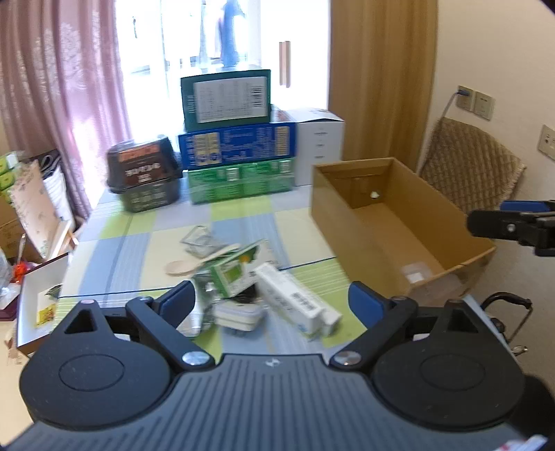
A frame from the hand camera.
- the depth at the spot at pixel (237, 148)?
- About 22.9in.
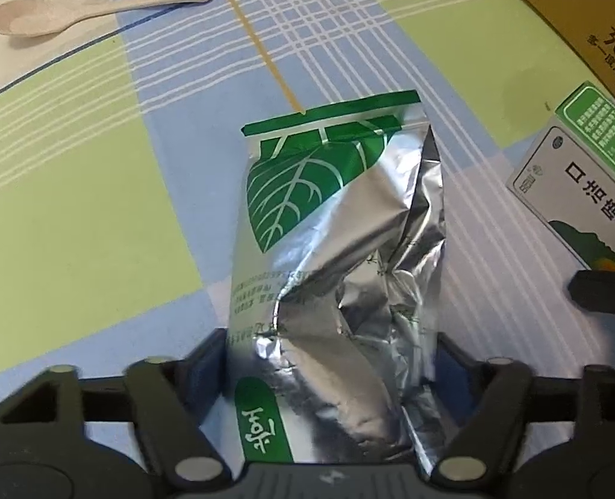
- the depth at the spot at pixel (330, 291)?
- About 5.0in.
